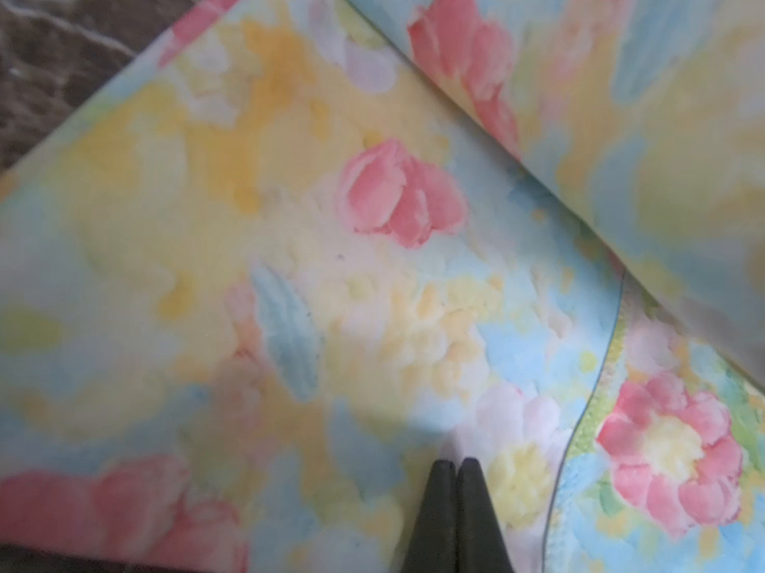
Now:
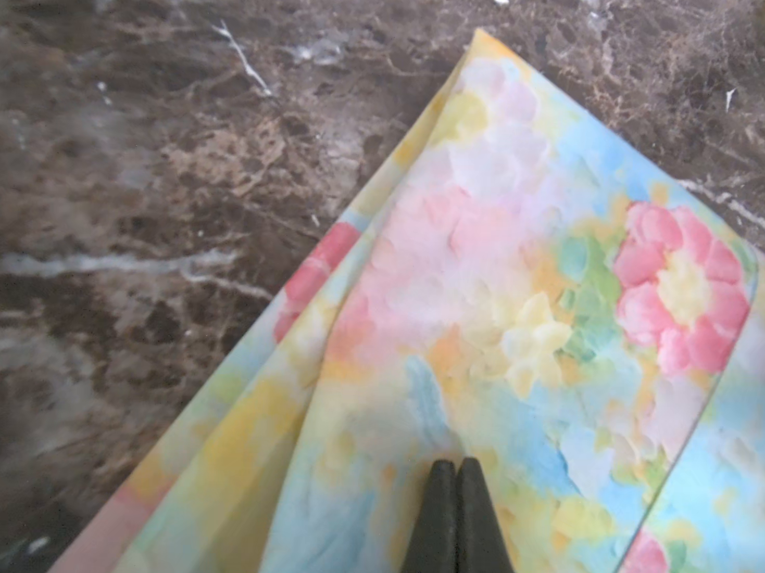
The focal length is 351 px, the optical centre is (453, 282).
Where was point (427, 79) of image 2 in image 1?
out of view
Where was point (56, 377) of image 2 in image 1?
out of view
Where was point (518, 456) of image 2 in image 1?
[426, 240]
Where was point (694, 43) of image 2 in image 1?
out of view
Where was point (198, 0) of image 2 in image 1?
out of view
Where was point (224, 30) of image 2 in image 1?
out of view
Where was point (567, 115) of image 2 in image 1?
out of view
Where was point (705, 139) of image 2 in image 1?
out of view
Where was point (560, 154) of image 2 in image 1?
out of view
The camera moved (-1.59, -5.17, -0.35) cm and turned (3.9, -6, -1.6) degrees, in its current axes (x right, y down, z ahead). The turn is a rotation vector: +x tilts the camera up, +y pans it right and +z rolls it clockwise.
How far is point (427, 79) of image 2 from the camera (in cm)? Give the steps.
Match in image 1: out of view, so can't triangulate
Depth ≈ 12.8 cm
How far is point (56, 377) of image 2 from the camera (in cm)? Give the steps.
Match in image 1: out of view, so can't triangulate
Depth ≈ 8.1 cm
